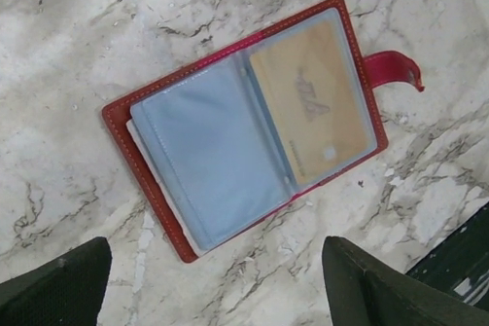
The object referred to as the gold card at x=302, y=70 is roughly 3.4 in long.
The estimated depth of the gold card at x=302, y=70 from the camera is 9.7 in.
